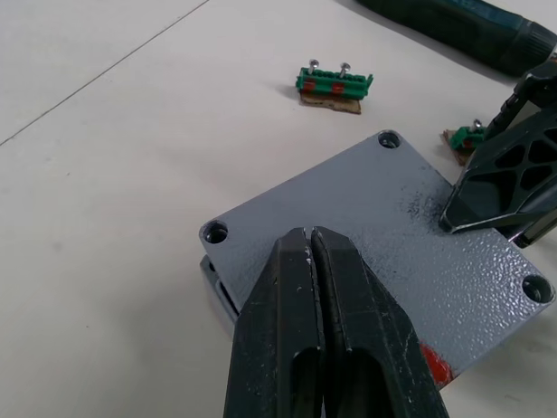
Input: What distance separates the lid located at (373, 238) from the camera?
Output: 10.7 cm.
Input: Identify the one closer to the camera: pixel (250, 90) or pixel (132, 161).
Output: Pixel (132, 161).
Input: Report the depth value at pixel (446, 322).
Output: 9.4 cm.
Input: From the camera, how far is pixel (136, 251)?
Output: 15.5 cm.
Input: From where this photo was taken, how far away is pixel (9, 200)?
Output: 15.7 cm.
